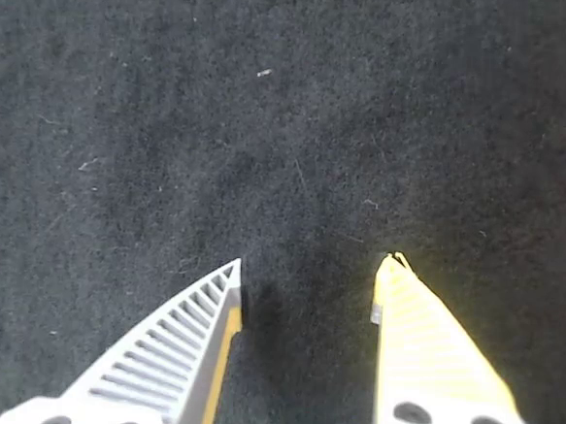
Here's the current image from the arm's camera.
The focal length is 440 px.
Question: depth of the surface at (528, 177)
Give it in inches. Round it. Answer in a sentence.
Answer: It's roughly 5 inches from the lens.

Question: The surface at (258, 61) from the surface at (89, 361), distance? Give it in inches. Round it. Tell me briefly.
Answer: Looks like 4 inches.

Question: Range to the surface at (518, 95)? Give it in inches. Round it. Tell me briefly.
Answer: Estimated at 5 inches.

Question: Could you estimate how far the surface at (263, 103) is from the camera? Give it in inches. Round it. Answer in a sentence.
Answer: It's about 5 inches away.

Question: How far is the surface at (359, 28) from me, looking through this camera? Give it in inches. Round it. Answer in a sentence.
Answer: Its depth is about 5 inches.

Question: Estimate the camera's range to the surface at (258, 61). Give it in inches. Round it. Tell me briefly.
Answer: About 5 inches from the camera.

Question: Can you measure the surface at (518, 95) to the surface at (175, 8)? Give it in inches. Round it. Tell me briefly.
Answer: 4 inches or so.

